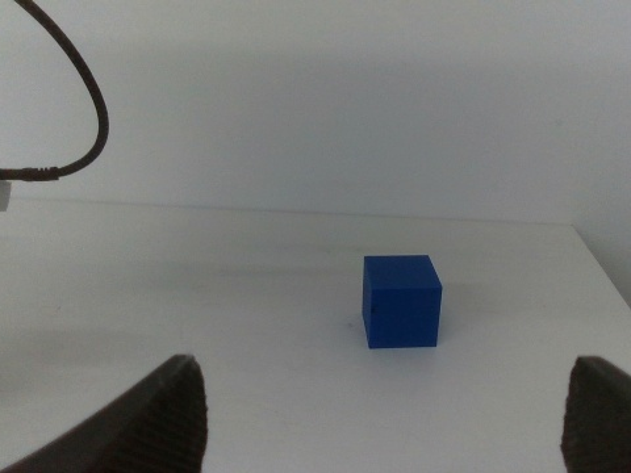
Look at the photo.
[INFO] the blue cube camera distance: 415 millimeters
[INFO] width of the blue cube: 55 millimeters
